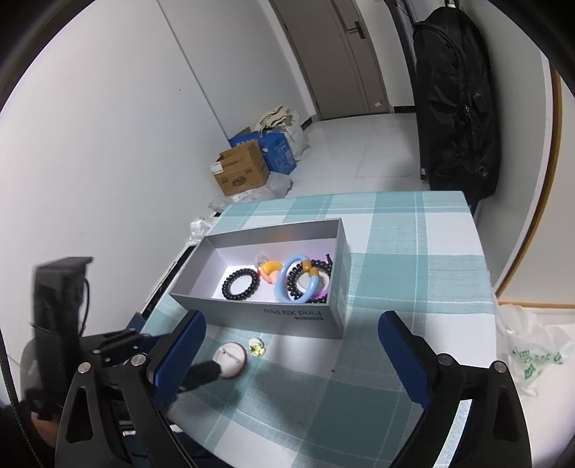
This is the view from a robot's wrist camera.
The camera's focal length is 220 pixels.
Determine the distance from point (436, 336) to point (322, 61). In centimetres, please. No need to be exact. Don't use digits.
two hundred sixty-one centimetres
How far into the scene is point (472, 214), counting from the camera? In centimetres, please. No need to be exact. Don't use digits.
forty-seven centimetres
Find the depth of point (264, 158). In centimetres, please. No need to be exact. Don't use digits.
one hundred twenty-seven centimetres
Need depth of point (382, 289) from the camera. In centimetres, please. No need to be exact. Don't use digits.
twenty-one centimetres
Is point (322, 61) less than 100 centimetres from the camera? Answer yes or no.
no
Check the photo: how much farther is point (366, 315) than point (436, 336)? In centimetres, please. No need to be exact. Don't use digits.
four centimetres
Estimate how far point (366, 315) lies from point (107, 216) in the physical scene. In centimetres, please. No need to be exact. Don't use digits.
one hundred three centimetres
